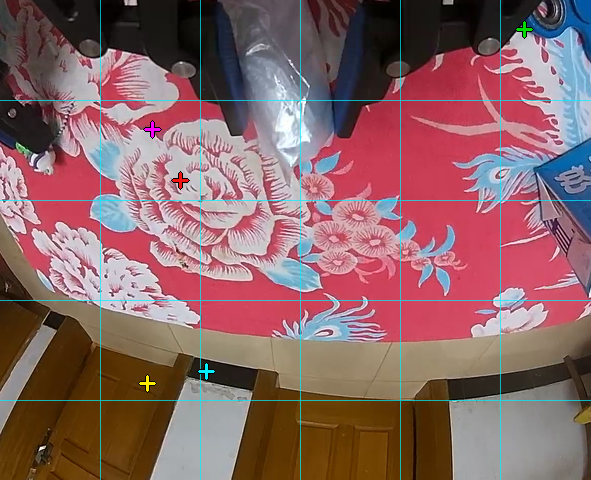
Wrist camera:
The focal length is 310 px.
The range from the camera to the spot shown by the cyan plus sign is 1.485 m.
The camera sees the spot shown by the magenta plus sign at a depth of 0.141 m.
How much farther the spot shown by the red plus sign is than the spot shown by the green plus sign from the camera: 0.075 m.
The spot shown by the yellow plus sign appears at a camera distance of 1.616 m.
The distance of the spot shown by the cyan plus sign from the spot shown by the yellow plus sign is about 0.494 m.
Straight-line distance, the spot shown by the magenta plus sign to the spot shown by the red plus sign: 0.032 m.
